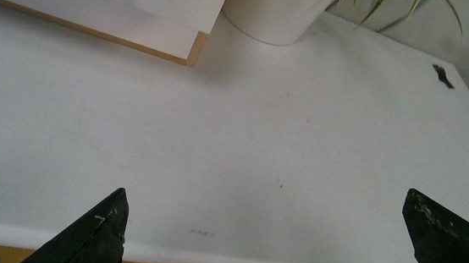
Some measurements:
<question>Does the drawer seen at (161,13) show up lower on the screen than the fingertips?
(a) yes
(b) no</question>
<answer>b</answer>
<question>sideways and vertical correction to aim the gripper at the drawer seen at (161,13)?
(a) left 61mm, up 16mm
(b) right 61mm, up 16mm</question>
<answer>a</answer>
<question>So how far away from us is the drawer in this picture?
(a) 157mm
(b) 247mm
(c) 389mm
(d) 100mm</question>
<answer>b</answer>
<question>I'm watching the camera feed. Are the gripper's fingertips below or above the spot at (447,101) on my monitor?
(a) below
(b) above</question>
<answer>a</answer>
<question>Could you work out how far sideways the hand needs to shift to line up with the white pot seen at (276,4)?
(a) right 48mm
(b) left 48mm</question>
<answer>a</answer>
